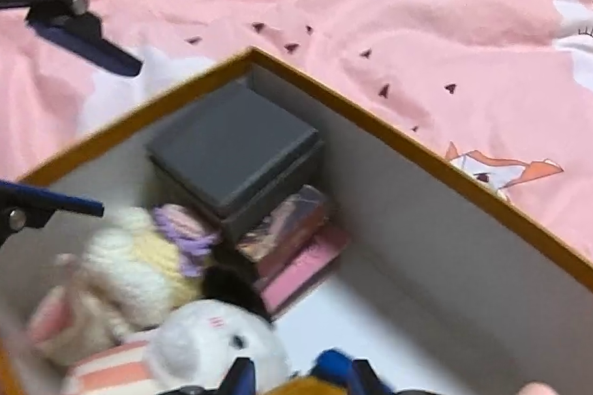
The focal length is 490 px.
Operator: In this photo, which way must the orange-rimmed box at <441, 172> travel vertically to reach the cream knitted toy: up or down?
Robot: Down
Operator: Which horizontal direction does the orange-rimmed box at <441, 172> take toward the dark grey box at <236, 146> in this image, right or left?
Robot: Left
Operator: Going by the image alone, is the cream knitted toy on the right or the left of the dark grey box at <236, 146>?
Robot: Left
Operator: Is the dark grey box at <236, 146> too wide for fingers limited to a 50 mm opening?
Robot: Yes
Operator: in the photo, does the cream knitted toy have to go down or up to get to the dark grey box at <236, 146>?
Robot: Up
